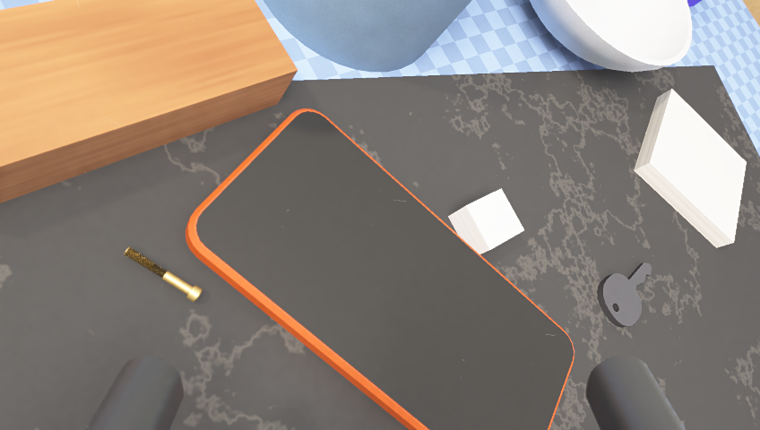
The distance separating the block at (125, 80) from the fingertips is 11.3 centimeters.
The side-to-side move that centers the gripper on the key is 11.0 centimeters right.
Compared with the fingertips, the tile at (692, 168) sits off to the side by 17.1 centimeters right.
